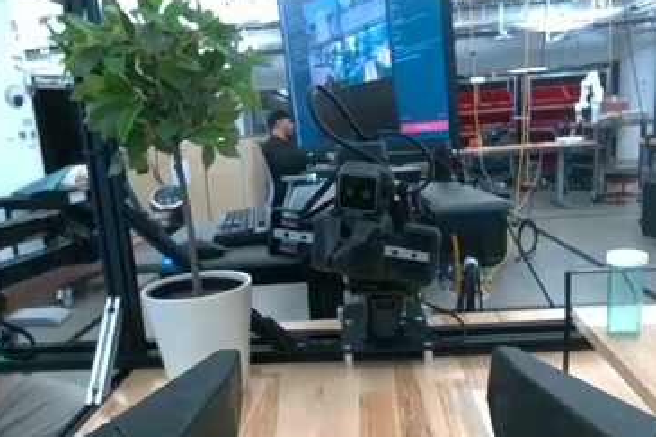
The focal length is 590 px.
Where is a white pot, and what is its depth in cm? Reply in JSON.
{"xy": [200, 324], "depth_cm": 66.1}
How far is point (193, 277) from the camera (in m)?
0.716
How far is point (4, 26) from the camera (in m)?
3.858
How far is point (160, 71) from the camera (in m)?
0.576
